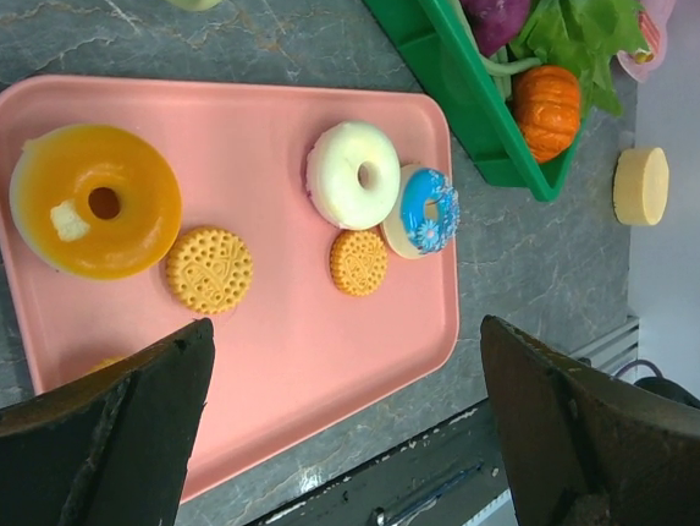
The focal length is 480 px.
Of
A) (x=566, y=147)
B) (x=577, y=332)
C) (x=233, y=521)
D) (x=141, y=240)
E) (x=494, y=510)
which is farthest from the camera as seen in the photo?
(x=577, y=332)

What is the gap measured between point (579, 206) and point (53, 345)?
0.572 metres

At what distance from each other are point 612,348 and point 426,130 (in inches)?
20.23

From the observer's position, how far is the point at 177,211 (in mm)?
225

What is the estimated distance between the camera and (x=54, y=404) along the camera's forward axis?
3.27 inches

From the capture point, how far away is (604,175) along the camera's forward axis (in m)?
0.632

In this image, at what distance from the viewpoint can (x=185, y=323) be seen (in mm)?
262

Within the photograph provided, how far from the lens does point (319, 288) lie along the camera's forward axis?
32.3 centimetres

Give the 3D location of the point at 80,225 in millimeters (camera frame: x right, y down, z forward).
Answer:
(-110, -15, 194)

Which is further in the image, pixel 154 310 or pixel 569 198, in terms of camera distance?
pixel 569 198

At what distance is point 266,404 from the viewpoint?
0.303 m

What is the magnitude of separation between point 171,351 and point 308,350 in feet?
0.684

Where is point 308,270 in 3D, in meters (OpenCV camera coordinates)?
(-0.027, 0.005, 0.315)

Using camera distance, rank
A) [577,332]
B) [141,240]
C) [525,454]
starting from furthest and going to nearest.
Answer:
[577,332]
[141,240]
[525,454]

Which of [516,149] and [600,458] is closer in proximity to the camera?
[600,458]

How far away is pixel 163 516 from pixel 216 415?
177 mm

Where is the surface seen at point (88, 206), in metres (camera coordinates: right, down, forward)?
(-0.109, -0.024, 0.199)

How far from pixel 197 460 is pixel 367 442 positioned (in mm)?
142

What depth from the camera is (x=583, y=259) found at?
0.610 meters

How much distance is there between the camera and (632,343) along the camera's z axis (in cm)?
75.8

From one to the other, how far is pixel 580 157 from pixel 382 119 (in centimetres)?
34.8

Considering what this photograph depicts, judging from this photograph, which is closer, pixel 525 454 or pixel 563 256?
pixel 525 454

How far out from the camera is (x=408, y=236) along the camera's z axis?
0.338 meters
